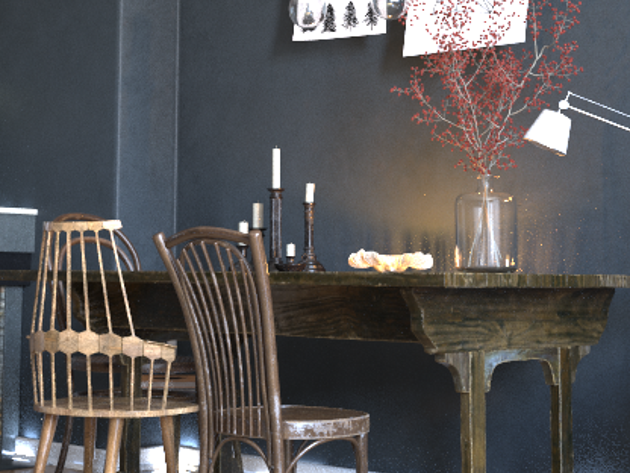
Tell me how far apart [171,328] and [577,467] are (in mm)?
1265

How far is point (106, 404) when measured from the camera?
356 centimetres

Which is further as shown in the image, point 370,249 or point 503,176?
point 370,249

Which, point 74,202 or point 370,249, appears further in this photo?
point 74,202

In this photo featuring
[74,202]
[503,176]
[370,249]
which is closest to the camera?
[503,176]

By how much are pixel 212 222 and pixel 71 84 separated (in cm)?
79

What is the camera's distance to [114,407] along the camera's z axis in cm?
348

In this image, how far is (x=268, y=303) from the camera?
2882 millimetres

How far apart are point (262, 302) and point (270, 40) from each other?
7.15ft

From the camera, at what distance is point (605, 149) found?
13.1 ft

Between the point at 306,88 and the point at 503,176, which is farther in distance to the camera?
the point at 306,88

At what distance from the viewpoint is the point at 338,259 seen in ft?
15.2

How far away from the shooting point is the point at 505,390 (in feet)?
13.8

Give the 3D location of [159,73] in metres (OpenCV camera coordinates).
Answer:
(-0.60, -0.63, 5.14)

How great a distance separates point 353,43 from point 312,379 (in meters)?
1.17

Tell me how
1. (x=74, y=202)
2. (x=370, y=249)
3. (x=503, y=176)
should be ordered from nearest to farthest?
1. (x=503, y=176)
2. (x=370, y=249)
3. (x=74, y=202)

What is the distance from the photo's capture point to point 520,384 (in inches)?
164

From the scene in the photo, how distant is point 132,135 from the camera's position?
5.03 meters

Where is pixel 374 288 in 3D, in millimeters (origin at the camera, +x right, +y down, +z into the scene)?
(142, 123, 3253)

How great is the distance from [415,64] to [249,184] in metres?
0.85

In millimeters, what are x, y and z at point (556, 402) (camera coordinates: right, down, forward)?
(608, 415, 3482)

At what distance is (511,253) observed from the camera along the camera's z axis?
12.8 feet

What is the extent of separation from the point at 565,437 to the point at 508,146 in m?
1.06
